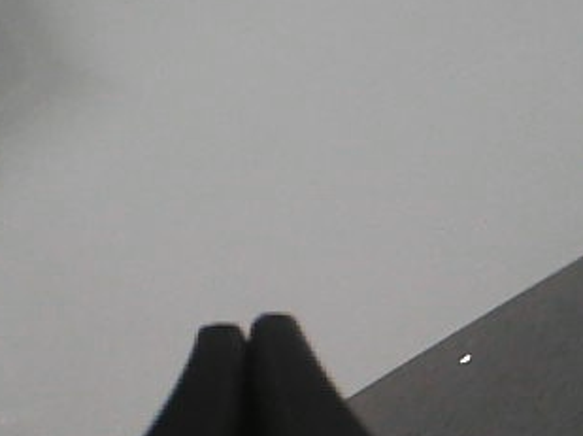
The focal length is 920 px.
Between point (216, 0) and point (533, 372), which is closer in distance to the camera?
point (533, 372)

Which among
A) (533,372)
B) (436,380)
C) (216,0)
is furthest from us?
(216,0)

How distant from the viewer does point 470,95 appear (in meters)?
0.598

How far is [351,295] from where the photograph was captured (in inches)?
24.29

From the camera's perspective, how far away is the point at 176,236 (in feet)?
2.018

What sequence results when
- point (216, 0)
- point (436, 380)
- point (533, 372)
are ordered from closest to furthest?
point (533, 372), point (436, 380), point (216, 0)

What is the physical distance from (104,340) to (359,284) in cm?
17.4

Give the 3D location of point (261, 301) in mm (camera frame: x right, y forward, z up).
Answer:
(-20, 619, -55)

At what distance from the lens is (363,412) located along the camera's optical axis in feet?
1.892

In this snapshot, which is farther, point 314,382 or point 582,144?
point 582,144

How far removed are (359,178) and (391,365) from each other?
4.91 inches

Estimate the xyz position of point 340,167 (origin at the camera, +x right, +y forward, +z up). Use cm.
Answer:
(3.2, 60.6, 3.3)

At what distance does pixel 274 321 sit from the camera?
0.365 ft

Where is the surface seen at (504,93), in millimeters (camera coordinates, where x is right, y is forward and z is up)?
(137, 597, 80)

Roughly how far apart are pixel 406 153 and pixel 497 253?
0.286 ft

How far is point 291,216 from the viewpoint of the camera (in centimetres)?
61.1

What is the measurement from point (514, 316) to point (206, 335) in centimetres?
49.2

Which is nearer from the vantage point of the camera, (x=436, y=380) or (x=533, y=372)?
(x=533, y=372)

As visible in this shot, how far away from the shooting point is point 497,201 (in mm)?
606

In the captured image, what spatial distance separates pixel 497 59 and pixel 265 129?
15.6 cm

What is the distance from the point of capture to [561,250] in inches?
23.99

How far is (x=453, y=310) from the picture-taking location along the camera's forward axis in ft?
2.022

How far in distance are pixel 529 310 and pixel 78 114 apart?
312mm
